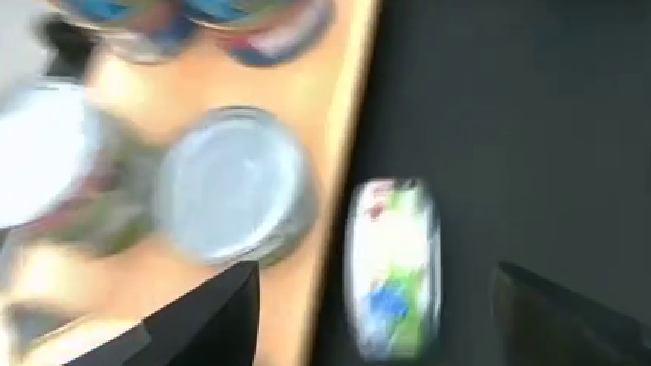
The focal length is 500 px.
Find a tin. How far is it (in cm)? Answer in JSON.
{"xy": [391, 289], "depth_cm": 20.8}
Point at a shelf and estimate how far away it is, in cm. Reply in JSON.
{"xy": [335, 125], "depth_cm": 27.2}
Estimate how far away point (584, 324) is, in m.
0.075
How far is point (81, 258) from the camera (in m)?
0.288
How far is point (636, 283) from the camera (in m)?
0.243
